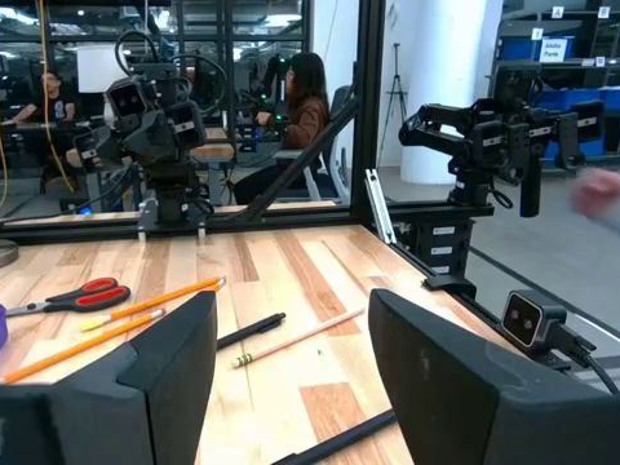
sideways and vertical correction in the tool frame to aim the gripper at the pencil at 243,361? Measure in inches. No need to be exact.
left 1 / down 8
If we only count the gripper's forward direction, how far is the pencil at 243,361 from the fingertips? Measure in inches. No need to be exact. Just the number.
10
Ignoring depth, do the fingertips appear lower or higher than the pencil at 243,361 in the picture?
higher
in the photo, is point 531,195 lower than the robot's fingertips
no
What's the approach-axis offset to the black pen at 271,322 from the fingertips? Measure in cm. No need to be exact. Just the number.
32
